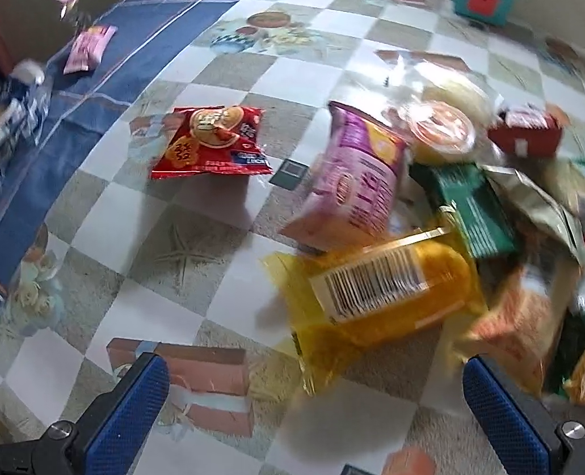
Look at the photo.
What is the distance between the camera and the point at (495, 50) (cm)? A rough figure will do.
31 centimetres
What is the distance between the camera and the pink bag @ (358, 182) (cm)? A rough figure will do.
19 centimetres
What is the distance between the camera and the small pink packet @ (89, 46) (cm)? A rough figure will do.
33 centimetres
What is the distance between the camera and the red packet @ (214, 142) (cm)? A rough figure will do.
21 centimetres
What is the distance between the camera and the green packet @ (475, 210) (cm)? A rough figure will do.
19 centimetres
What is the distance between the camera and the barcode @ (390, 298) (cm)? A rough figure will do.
15 centimetres
